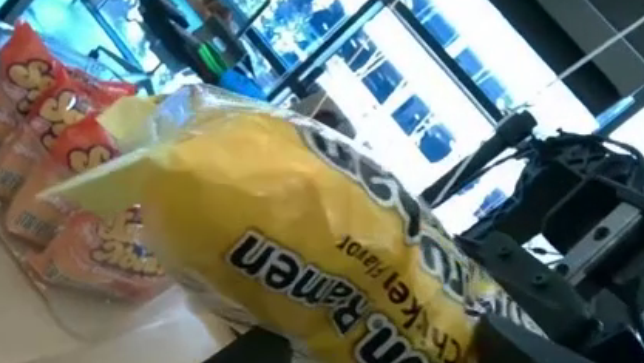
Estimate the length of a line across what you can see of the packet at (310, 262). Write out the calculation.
True size ~ 3.6 cm
Edges: (269, 329), (373, 161)
Size in the image = sqrt((373 - 269)**2 + (329 - 161)**2) = 198 px
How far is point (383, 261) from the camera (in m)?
0.09
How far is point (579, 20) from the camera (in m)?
2.78
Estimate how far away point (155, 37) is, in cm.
198.1
